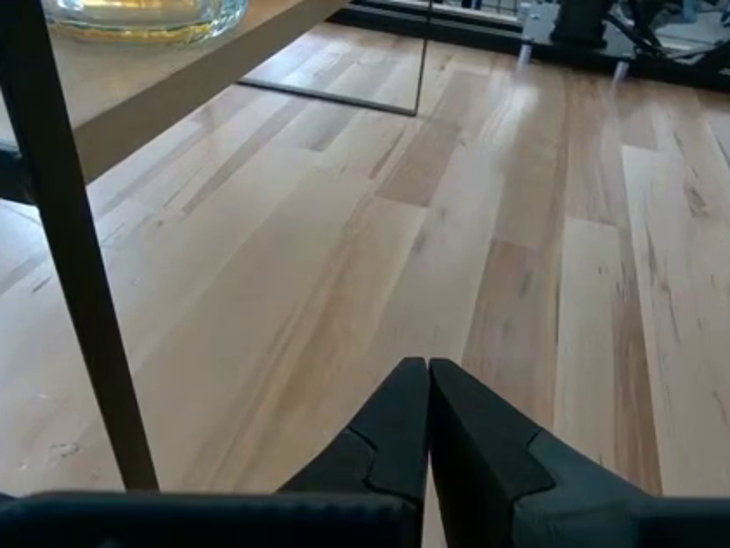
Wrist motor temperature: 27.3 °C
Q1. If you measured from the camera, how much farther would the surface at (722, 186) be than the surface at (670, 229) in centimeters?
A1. 5.6 centimetres

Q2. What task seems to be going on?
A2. The gripper seems to be moving near a shelf with a glass item on it, but the exact task isn't clear.

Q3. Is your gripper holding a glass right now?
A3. No, it isn't.

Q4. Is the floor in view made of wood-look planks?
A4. Yes, it is.

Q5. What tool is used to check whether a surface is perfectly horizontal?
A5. A spirit level.

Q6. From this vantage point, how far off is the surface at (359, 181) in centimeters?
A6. 39.0 centimetres

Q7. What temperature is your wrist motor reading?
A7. My wrist motor is reading 27.3 °C.

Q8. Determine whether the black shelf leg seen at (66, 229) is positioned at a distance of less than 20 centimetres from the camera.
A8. yes

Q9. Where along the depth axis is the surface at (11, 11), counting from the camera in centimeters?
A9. 8.0 centimetres

